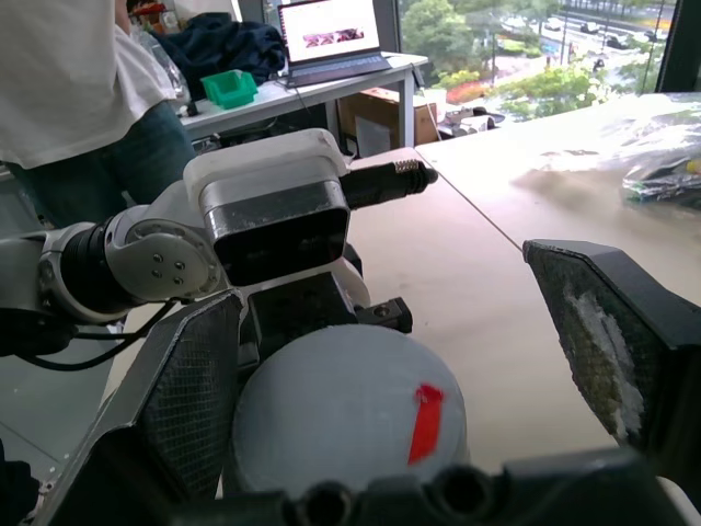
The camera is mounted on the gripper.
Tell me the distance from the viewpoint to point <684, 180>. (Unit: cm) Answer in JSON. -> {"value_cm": 42.3}
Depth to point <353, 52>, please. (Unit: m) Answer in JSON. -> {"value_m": 1.270}
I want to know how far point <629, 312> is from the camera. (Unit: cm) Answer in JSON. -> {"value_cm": 6.4}
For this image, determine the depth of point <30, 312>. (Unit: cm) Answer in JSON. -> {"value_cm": 25.0}
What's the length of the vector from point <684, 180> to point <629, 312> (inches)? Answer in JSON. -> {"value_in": 18.6}
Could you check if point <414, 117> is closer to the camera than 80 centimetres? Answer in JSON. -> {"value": false}
